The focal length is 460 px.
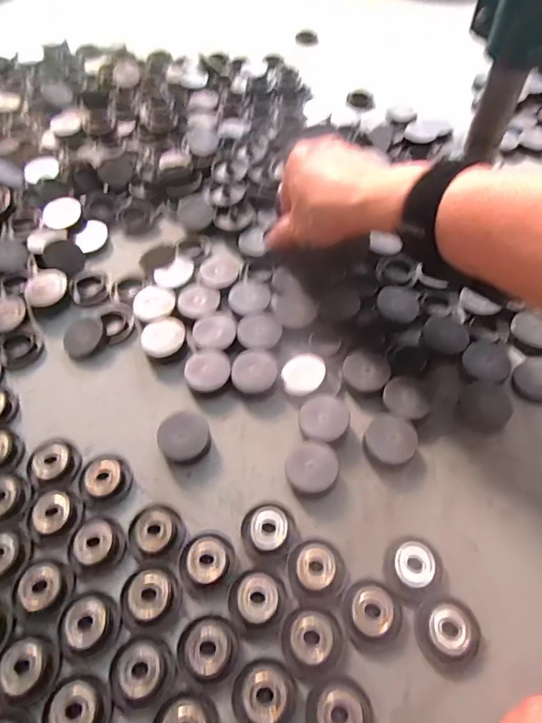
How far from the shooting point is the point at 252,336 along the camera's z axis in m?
0.34

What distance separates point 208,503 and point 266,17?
723mm

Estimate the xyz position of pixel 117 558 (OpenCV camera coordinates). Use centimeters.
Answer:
(-8.8, 11.3, 26.6)

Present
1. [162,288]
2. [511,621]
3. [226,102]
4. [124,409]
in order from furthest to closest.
[226,102]
[162,288]
[124,409]
[511,621]

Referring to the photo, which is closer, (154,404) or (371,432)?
(371,432)

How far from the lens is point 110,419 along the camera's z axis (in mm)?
322

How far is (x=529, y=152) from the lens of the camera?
48.4 centimetres

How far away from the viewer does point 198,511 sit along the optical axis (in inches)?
11.12

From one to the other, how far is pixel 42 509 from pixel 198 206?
28.0 cm

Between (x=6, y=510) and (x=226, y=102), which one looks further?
(x=226, y=102)

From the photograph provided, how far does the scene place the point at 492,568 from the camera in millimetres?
263

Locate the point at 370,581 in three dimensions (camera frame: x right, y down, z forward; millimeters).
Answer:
(56, 123, 259)

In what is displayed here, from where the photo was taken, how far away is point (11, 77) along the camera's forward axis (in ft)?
1.90

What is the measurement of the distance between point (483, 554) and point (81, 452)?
256mm

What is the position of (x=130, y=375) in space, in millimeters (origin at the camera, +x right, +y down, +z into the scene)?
(-104, 10, 342)

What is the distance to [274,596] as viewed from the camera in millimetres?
250

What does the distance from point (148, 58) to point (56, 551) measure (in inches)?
23.89

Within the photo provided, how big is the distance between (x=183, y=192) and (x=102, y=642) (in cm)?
36.1

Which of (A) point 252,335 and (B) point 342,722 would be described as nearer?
(B) point 342,722

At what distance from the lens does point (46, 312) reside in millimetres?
372

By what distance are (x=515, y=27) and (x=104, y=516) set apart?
1.372ft

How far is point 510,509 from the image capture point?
0.28 metres

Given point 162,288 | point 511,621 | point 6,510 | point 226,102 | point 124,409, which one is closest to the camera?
point 511,621
